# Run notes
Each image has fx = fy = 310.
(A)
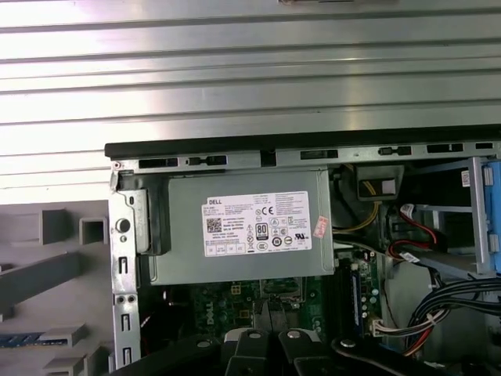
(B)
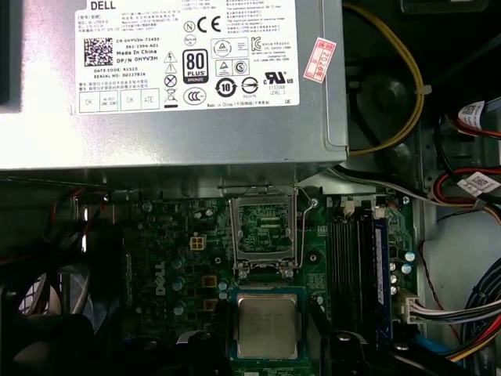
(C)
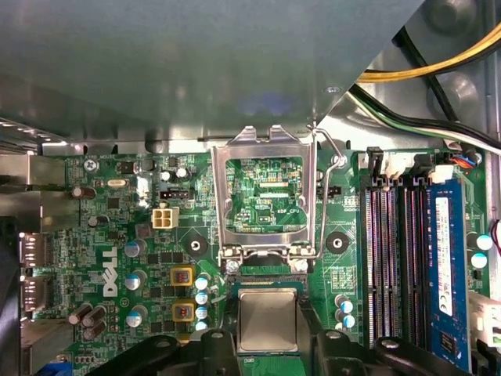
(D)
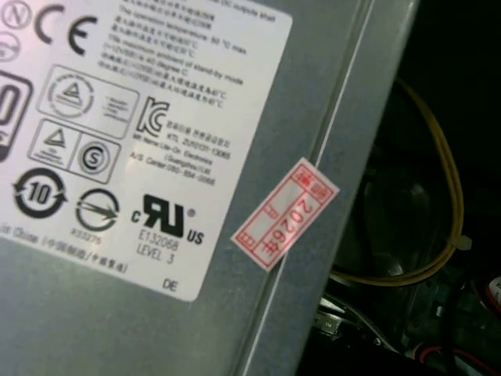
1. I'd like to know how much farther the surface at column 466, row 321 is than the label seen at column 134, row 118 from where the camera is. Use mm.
146 mm
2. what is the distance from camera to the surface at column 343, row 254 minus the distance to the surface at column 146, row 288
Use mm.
153 mm
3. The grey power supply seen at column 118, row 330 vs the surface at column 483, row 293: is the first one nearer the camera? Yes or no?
Yes
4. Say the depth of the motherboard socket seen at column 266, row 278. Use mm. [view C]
159 mm
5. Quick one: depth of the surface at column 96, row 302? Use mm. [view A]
368 mm
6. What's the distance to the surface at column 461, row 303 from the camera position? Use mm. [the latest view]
190 mm
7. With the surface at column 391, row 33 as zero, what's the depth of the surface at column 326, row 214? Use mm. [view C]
100 mm
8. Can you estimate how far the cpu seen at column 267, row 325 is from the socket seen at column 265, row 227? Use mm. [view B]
101 mm
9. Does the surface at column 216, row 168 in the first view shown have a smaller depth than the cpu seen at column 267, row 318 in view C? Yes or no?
No
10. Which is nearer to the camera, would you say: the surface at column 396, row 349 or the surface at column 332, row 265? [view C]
The surface at column 396, row 349
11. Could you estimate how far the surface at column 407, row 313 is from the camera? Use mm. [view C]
157 mm
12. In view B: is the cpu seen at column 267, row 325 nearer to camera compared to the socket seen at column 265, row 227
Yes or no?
Yes
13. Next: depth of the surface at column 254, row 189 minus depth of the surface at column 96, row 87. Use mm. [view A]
-159 mm
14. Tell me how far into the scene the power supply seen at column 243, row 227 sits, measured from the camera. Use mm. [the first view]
223 mm
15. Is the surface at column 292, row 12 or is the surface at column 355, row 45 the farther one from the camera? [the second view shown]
The surface at column 355, row 45
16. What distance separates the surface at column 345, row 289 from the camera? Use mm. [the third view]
164 mm
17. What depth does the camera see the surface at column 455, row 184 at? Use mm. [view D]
111 mm
